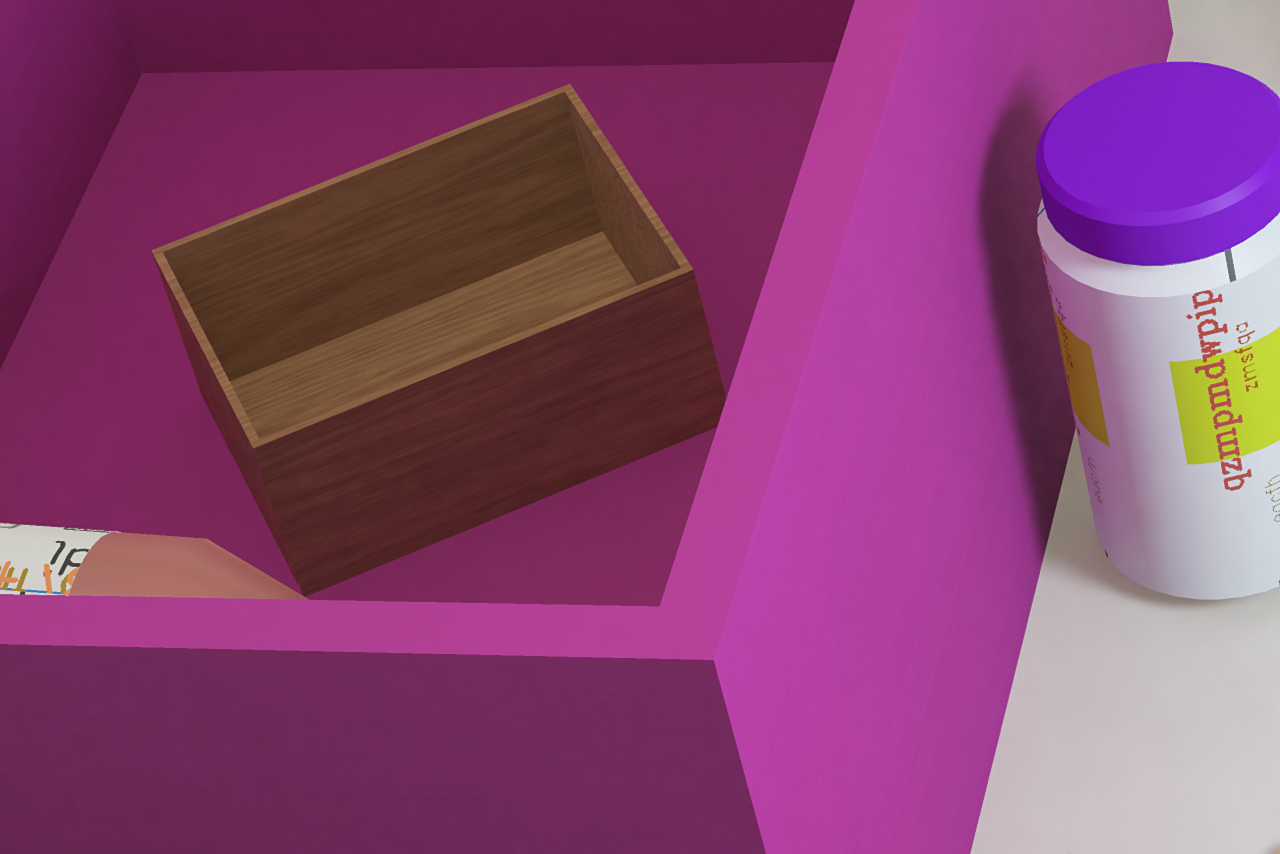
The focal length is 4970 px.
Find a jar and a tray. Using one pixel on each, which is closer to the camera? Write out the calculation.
Jar: pixel (1172, 318), depth ≈ 107.1 cm
Tray: pixel (426, 301), depth ≈ 126.5 cm
Comparison: 107.1 < 126.5
Answer: jar
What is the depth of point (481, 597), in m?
1.18
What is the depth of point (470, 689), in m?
0.93
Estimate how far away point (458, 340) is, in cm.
125.1
